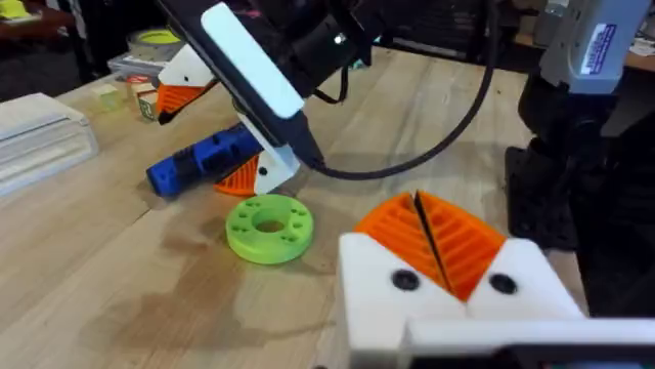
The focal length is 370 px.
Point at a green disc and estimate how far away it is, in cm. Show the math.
Pixel: (269, 224)
Endpoints: (226, 229), (312, 229)
Apparent size = 312 - 226 = 86 px
Physical size ≈ 8.5 cm
Depth = focal length · physical size / apparent size = 370 · 8.5 / 86 = 36.6 cm
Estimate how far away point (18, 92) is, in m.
2.418
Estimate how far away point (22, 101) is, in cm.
47.3
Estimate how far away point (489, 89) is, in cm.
76.0
